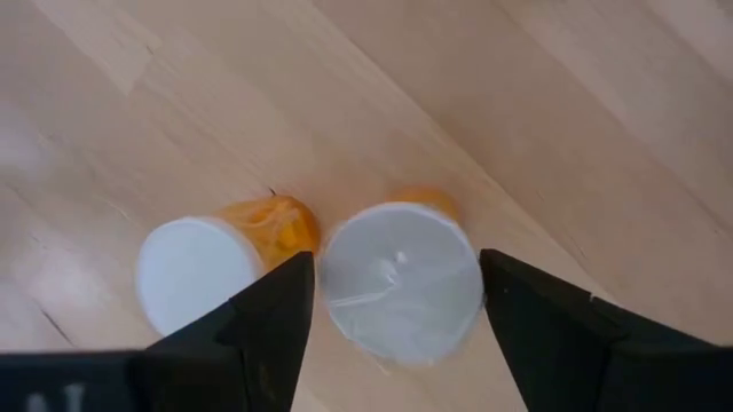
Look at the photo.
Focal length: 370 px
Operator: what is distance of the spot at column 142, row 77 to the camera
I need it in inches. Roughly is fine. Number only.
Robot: 7
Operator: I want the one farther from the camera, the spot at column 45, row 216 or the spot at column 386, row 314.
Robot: spot at column 45, row 216
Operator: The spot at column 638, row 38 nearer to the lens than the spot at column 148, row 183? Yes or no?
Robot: Yes.
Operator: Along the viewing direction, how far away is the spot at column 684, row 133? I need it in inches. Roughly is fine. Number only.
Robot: 5
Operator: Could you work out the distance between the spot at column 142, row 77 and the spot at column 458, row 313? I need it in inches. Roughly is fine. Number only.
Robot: 7
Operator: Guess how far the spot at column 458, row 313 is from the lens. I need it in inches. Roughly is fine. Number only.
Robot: 4
